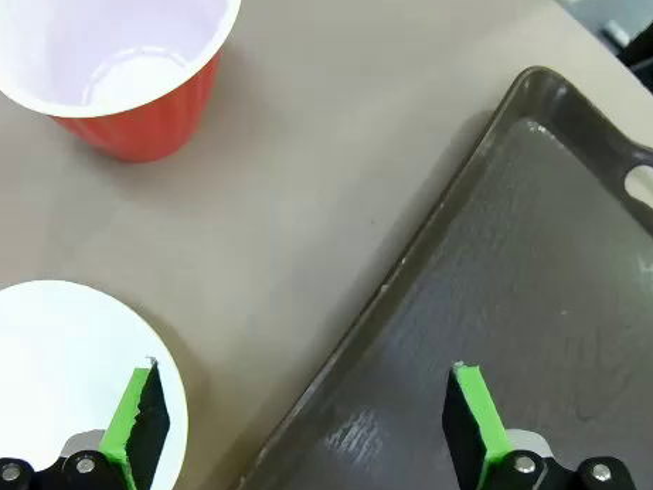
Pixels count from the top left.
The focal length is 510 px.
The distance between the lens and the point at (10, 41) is 6.2 inches.
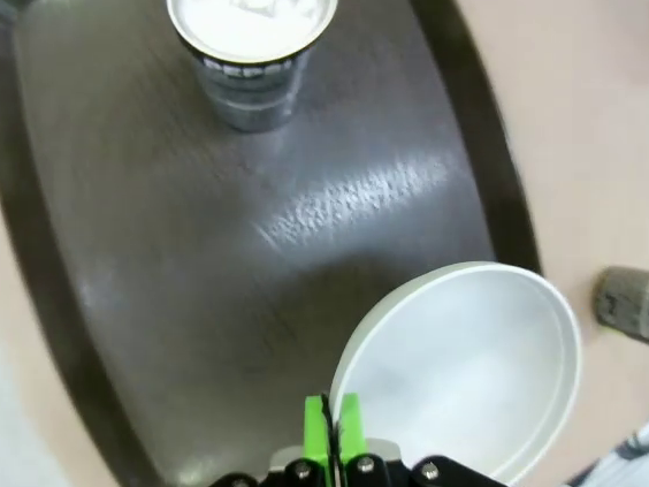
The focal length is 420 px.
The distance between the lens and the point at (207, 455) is 9.1 inches.
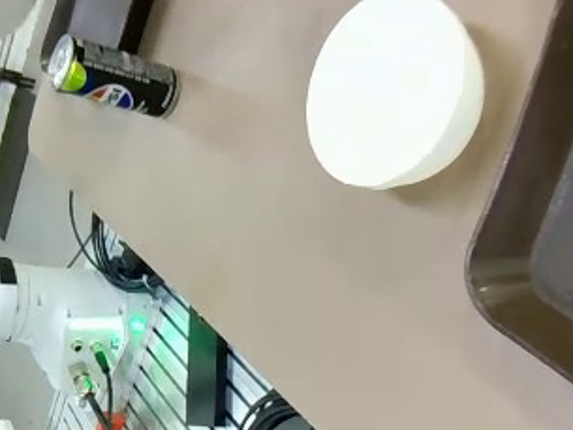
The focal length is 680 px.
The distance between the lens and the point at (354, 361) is 16.2 inches.
